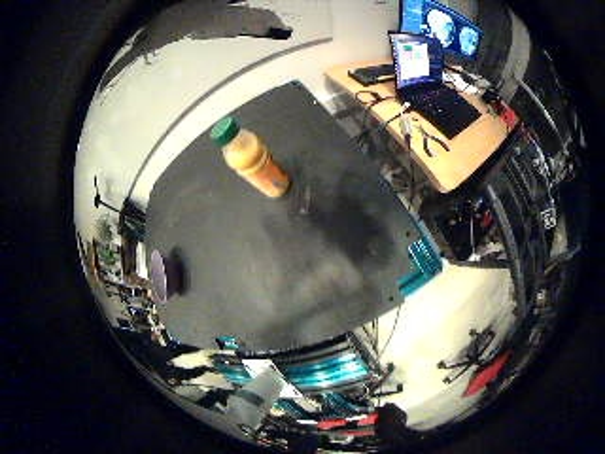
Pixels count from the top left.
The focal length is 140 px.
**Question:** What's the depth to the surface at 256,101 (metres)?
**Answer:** 0.539 m

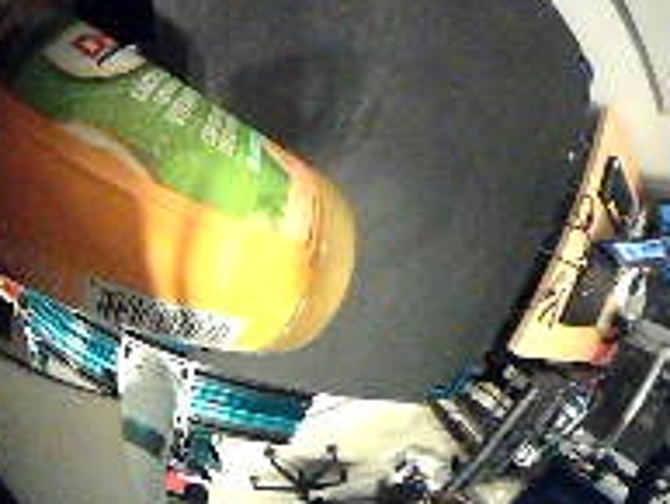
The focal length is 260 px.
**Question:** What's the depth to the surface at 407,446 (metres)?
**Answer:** 1.907 m

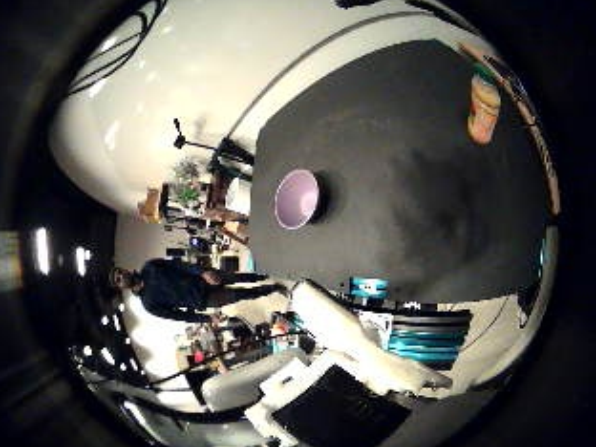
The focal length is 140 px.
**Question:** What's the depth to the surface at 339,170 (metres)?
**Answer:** 0.408 m

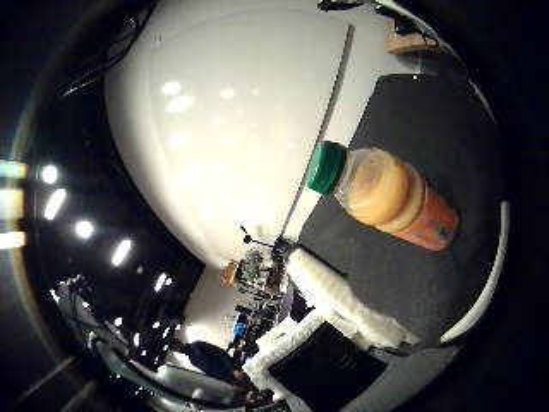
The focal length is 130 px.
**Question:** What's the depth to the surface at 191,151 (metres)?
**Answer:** 0.938 m

